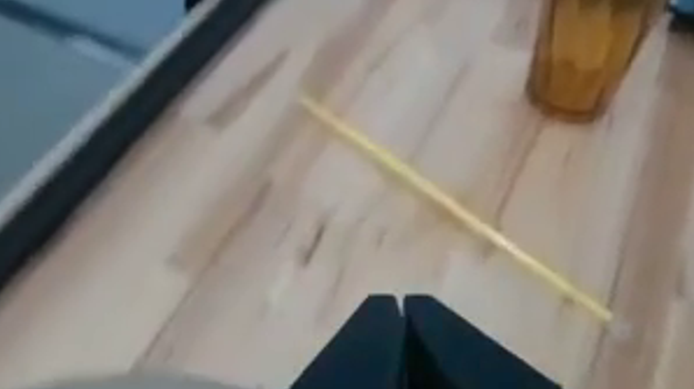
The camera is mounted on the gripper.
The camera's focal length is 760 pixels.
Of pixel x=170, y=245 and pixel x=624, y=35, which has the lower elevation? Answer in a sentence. Pixel x=170, y=245 is lower.
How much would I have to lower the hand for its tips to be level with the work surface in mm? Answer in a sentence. I'd estimate 281 millimeters.
